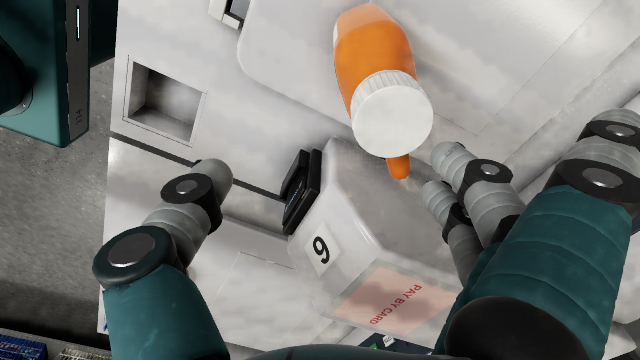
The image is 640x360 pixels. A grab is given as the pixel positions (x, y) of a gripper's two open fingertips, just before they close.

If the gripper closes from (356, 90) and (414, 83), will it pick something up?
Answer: No

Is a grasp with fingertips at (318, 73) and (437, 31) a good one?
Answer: No

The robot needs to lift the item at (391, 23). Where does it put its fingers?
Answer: [[332, 111], [433, 67]]

